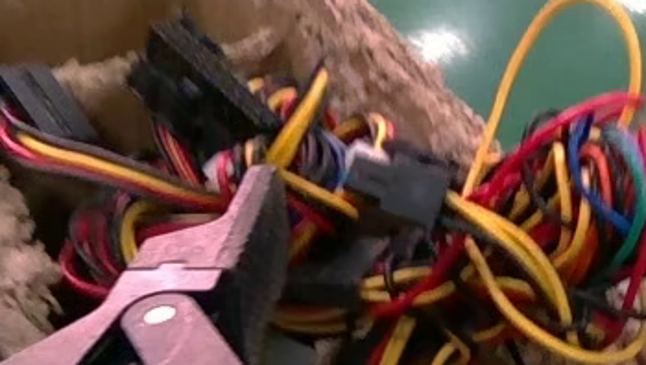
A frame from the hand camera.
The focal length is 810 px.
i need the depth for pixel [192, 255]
4.9 in
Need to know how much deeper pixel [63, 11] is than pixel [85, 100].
2.6 in
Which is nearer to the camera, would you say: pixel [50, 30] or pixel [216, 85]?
pixel [216, 85]
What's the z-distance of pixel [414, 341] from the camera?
6.8 in
